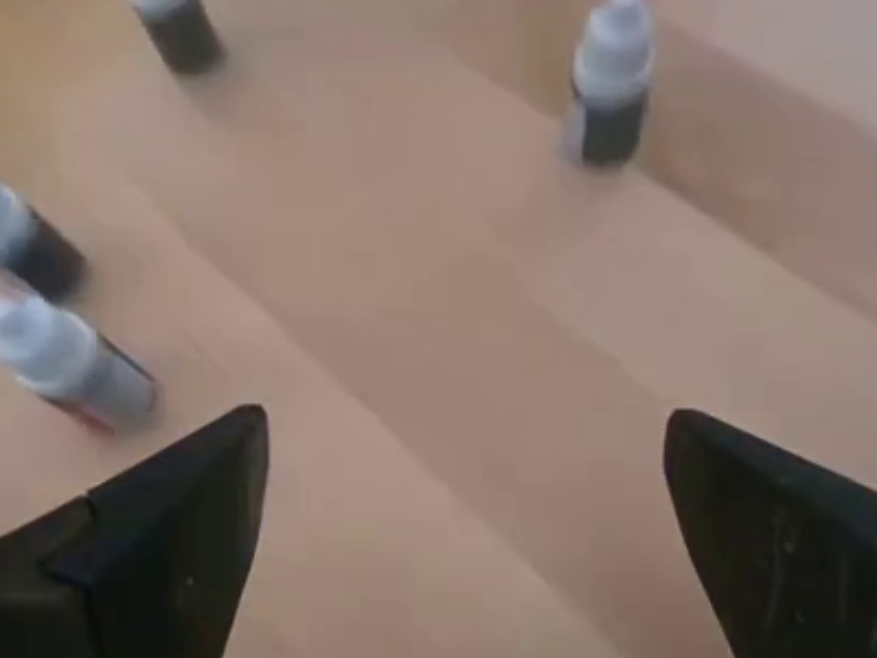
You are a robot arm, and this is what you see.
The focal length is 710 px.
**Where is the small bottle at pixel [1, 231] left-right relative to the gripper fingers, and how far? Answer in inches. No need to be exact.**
Estimate: 4 in left.

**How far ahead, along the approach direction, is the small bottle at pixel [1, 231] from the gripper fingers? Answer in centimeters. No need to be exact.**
Estimated 6 cm.

